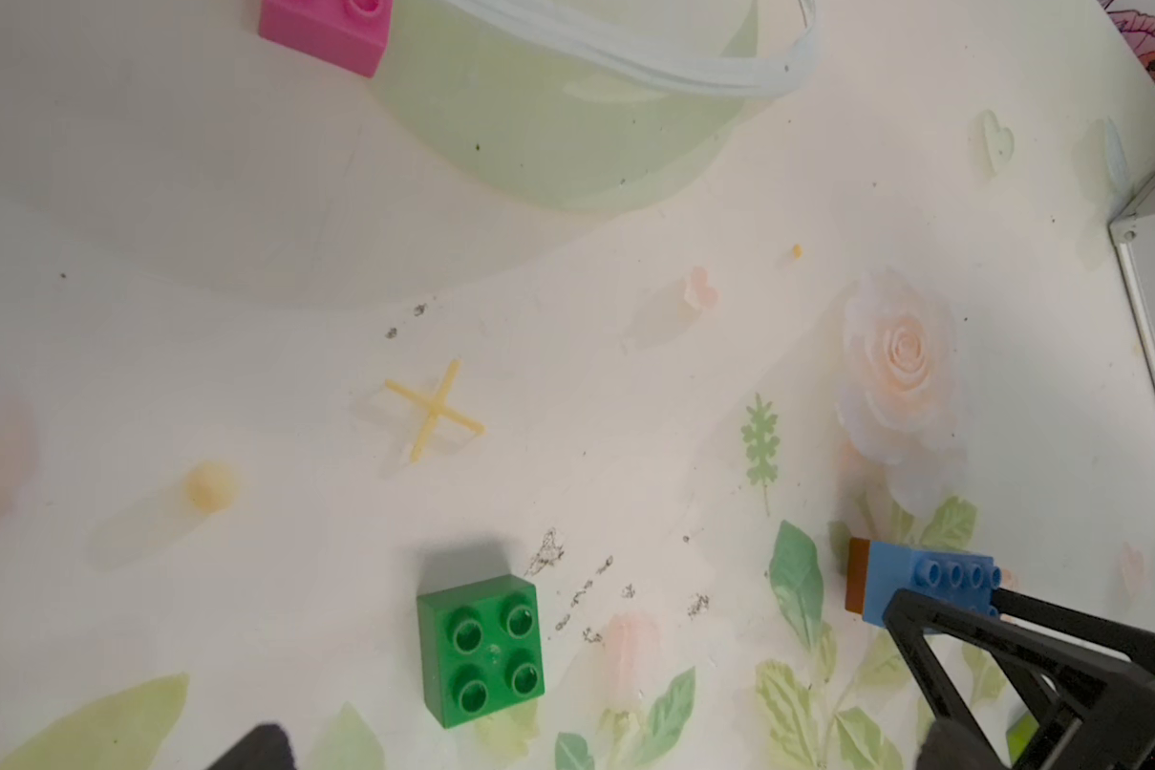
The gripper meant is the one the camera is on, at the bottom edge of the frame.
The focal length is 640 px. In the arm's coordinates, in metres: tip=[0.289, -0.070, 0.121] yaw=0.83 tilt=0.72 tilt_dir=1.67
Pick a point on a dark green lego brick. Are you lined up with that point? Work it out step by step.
Dark green lego brick: pixel (481, 626)
Where the gripper would land if lowered straight down: (424, 598)
Gap right in the picture ≈ 0.013 m
Gap up in the picture ≈ -0.006 m
Picture right, in the arm's axes = (cos(yaw), sin(yaw)) = (cos(0.83), sin(0.83)) = (0.675, 0.738)
Picture up, in the arm's axes = (-sin(yaw), cos(yaw)) = (-0.738, 0.675)
Move = gap right * picture right + gap up * picture up = 0.013 * (0.675, 0.738) + (-0.006) * (-0.738, 0.675) = (0.013, 0.006) m
New position = tip + move = (0.289, -0.070) + (0.013, 0.006) = (0.302, -0.064) m
Distance to move = sqrt(0.013^2 + 0.006^2) = 0.014 m
Lined up (within 0.02 m)? 0.014 < 0.02, so yes
